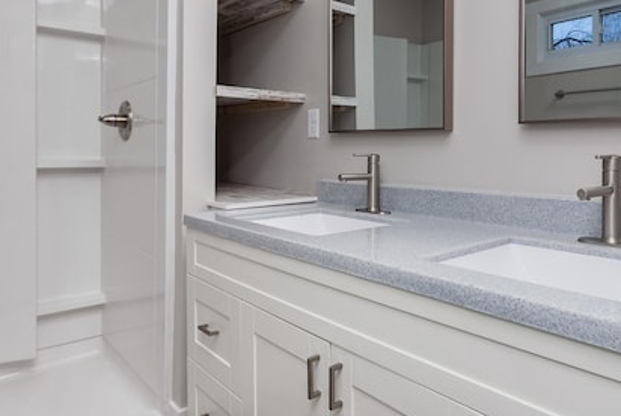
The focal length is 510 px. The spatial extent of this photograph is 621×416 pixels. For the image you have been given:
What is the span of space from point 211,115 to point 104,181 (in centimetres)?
96

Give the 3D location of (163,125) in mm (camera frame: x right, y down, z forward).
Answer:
(-512, -295, 1836)

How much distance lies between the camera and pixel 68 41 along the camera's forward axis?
2.44 m

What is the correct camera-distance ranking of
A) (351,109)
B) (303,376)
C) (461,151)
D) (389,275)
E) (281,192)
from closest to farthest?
(389,275) < (303,376) < (461,151) < (351,109) < (281,192)

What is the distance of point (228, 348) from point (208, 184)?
2.14ft

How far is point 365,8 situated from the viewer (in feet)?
5.50

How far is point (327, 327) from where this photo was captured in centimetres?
102

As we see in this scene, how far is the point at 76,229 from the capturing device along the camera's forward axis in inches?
102

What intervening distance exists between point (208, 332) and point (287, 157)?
865 millimetres

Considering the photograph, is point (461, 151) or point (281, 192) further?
point (281, 192)

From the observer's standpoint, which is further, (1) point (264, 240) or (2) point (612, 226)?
(1) point (264, 240)

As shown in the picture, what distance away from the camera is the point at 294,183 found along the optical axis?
2.10m

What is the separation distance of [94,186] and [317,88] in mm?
1301

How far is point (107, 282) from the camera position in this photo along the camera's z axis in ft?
8.40

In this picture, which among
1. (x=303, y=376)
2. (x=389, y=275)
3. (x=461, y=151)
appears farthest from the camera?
(x=461, y=151)

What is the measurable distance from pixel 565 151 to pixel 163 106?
1.32m

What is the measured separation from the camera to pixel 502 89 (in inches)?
50.6

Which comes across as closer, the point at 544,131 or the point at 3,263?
the point at 544,131

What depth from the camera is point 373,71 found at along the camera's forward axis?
167 cm

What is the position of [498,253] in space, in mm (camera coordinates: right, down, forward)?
(413, 101, 1083)

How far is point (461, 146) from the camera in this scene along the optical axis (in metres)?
1.41

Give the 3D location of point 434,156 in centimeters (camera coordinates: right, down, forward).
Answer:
(38, -16, 149)

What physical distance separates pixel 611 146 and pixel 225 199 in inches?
49.2
